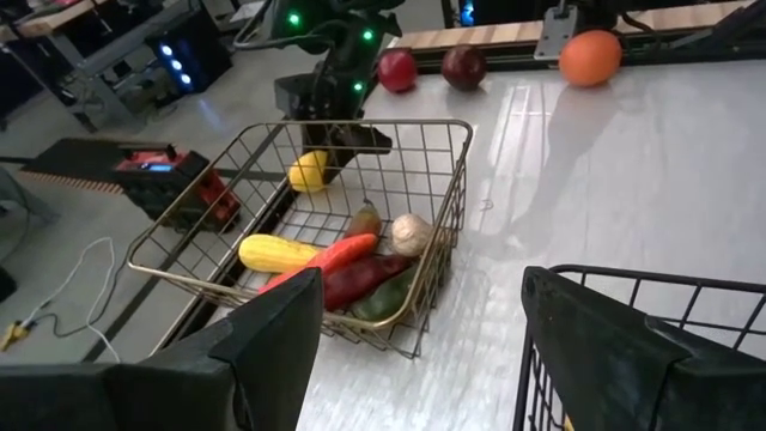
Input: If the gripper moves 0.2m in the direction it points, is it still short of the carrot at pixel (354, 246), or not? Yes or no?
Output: yes
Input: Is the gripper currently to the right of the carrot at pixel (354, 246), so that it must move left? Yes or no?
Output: yes
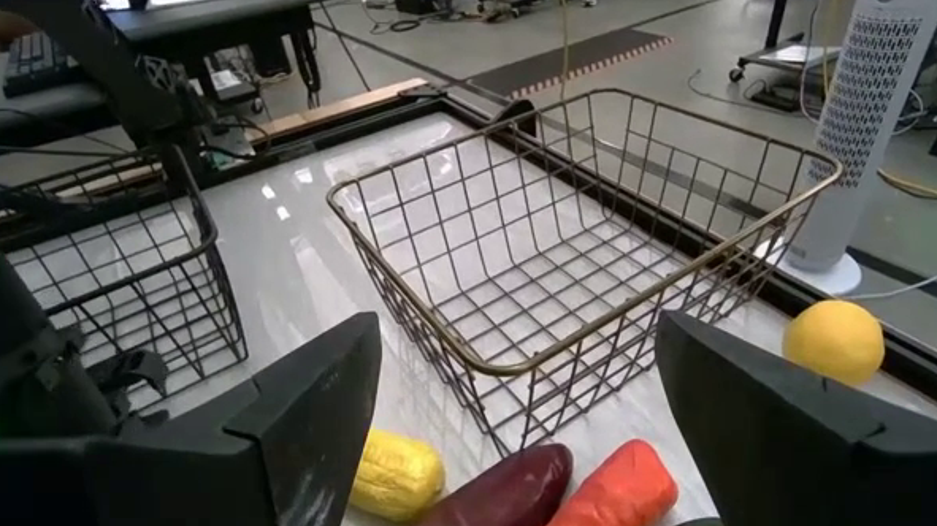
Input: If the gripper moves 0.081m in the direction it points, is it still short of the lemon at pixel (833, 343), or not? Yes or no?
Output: yes
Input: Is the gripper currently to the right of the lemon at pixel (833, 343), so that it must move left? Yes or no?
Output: no
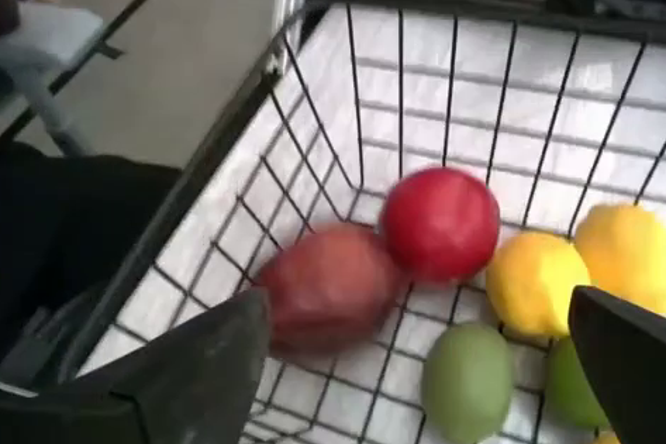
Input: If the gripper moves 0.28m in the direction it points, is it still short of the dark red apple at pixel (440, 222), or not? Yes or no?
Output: no
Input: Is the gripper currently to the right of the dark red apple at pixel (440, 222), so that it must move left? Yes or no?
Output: no
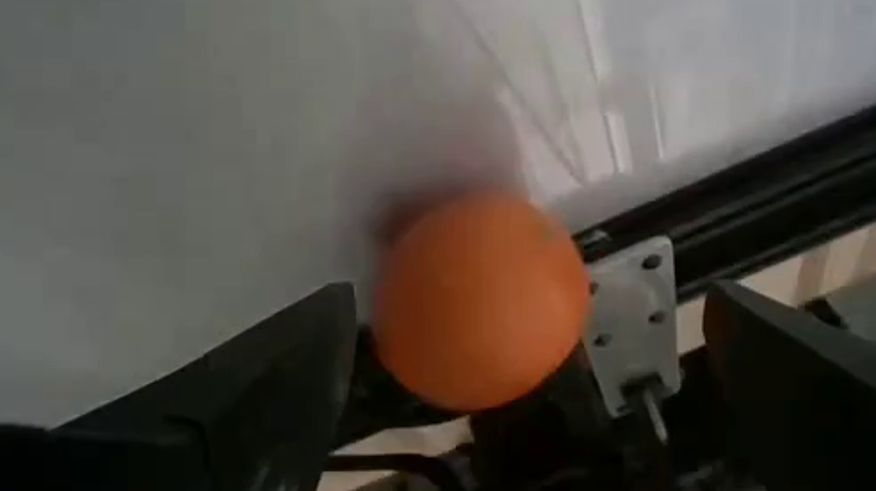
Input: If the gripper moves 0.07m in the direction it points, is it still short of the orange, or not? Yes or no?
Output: yes
